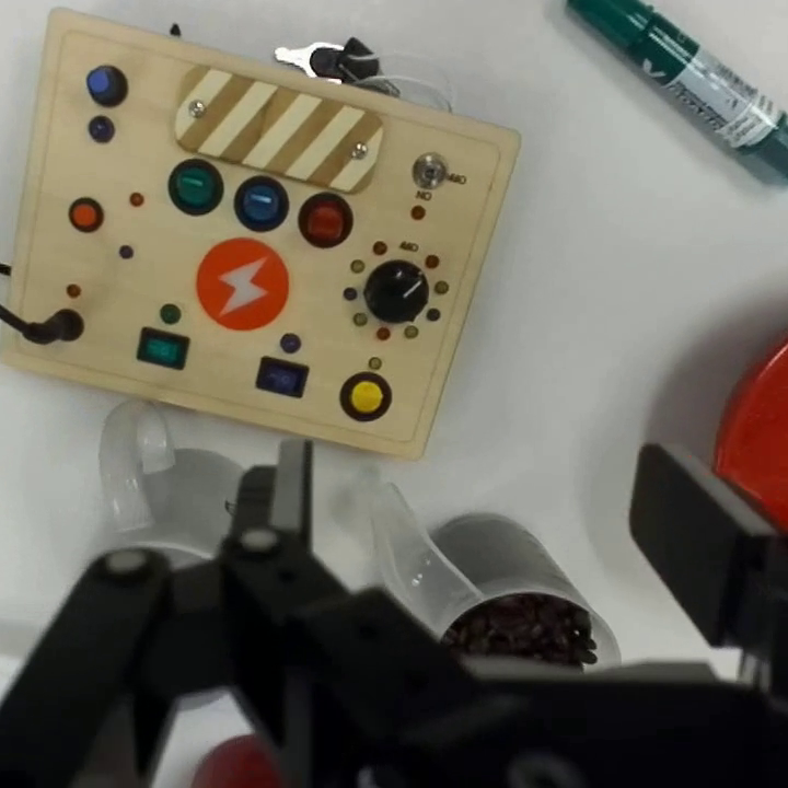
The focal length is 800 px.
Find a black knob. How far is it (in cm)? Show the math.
Location: (394, 291)
Opposite edges: (364, 291), (428, 291)
Apparent size = 428 - 364 = 64 px
Actual size ~ 2.6 cm
Depth = focal length * actual size / apparent size = 800 * 2.6 / 64 = 32.5 cm
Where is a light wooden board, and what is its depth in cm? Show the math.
Location: (78, 167)
Opposite edges: (26, 184), (469, 300)
Apparent size = sqrt((469 - 26)**2 + (300 - 184)**2) = 458 px
Actual size ~ 19.1 cm
Depth = focal length * actual size / apparent size = 800 * 19.1 / 458 = 33.4 cm
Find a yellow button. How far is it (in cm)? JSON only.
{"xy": [364, 397], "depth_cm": 35.4}
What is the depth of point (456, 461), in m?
0.40
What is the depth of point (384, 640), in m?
0.09
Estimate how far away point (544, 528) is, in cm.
40.5
